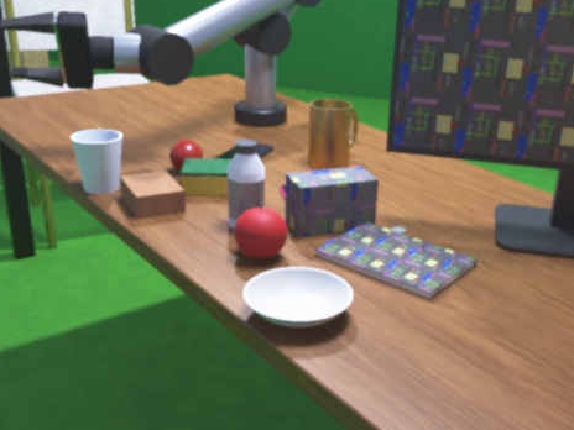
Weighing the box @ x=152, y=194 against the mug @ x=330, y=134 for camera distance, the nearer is the box.
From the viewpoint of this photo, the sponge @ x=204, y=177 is 1.155 m away.
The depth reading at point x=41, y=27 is 1.176 m.
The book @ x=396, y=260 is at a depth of 0.941 m.
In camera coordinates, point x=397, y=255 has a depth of 0.955 m.
